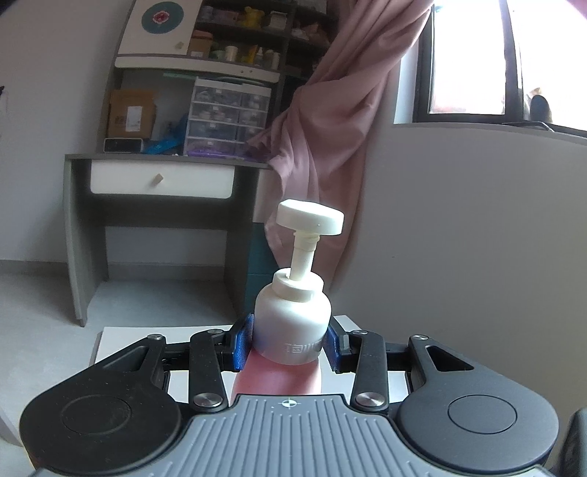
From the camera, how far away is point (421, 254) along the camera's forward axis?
932 millimetres

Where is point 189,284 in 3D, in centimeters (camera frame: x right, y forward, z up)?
(-72.4, 193.2, -23.1)

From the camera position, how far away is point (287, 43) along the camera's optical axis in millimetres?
1421

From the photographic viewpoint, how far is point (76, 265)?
1.194 metres

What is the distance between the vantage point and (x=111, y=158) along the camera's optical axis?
3.650 ft

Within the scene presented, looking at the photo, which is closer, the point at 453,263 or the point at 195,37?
the point at 453,263

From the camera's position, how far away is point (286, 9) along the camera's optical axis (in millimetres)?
1332

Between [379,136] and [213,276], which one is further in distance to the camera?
[213,276]

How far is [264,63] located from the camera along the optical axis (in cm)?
152.5

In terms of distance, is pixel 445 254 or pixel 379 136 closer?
pixel 445 254

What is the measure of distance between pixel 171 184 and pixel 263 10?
1.355 m

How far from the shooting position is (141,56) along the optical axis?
3.940ft

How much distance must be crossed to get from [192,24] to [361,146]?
1284 mm

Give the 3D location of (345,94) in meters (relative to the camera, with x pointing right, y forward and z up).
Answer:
(0.249, 1.135, 0.725)

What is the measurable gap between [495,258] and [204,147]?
152.7 cm

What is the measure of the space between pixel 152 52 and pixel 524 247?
6.426 ft

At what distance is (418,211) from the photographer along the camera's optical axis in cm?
94.2

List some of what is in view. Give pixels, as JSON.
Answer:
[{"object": "white tabletop", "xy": [121, 339]}]
